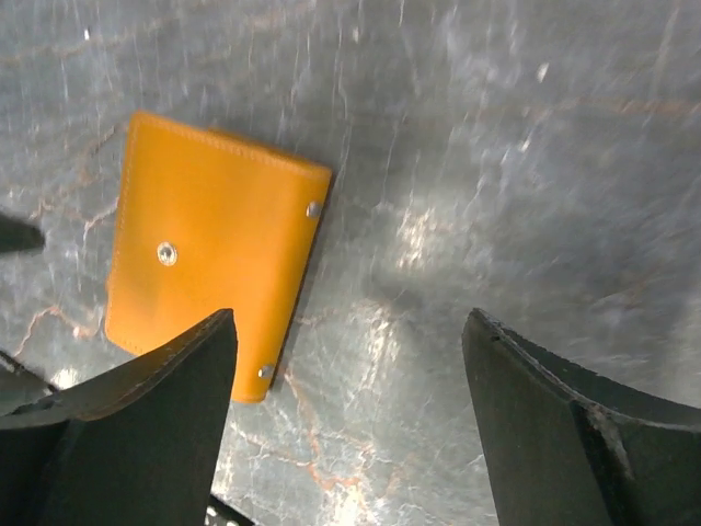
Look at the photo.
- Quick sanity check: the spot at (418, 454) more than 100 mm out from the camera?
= yes
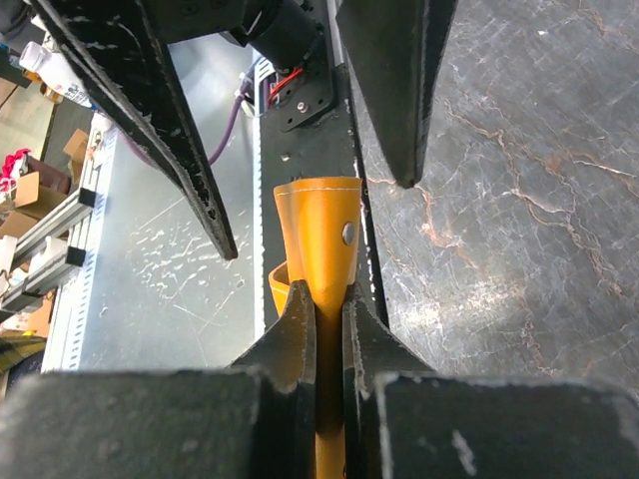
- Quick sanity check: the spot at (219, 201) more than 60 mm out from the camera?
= yes
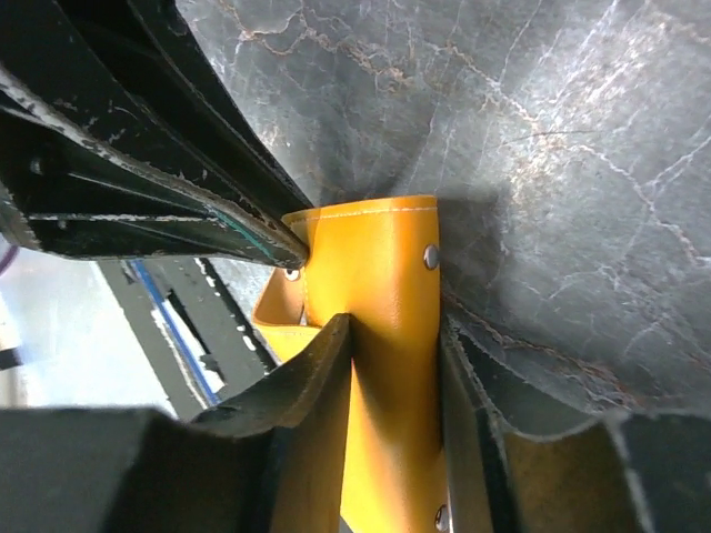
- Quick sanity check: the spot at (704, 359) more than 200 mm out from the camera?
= no
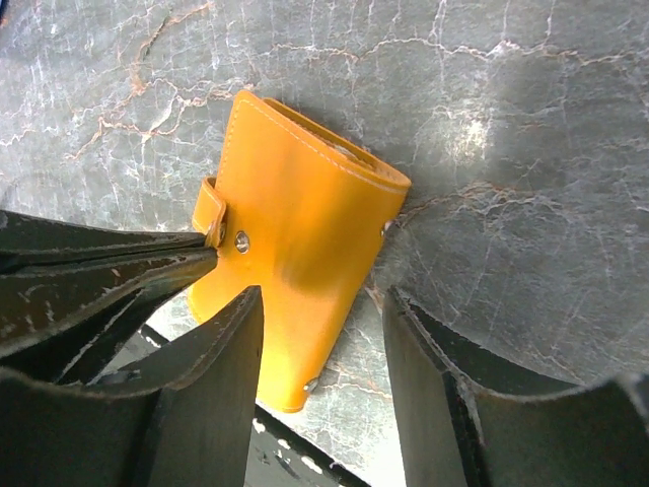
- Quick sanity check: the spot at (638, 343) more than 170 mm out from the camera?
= no
